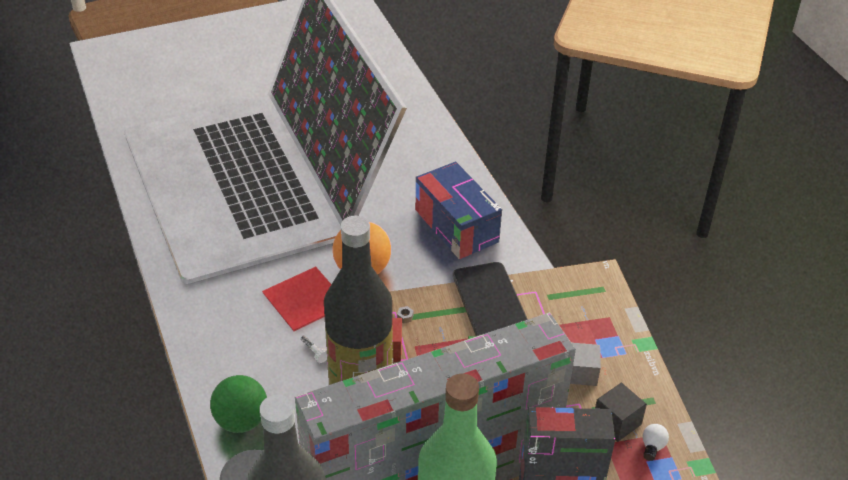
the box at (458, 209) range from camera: 5.1 feet.
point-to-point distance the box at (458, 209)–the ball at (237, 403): 1.4 feet.
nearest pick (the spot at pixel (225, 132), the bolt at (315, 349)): The bolt at (315, 349).
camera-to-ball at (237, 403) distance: 4.3 feet.
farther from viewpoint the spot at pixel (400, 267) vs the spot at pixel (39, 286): The spot at pixel (39, 286).
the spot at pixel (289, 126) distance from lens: 5.7 feet.
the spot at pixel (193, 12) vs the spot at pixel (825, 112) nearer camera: The spot at pixel (193, 12).
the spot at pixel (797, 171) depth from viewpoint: 9.4 feet.
